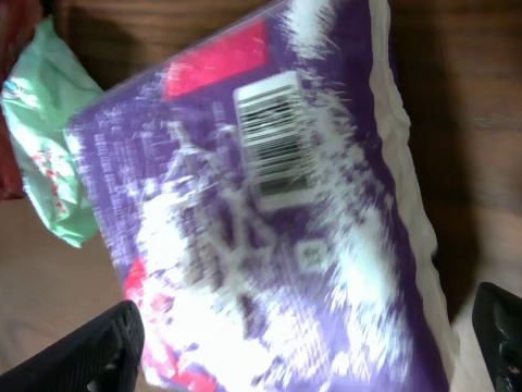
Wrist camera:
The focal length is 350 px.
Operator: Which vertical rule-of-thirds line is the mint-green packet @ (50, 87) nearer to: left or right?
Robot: Left
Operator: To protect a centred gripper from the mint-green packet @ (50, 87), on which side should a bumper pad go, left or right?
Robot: Left
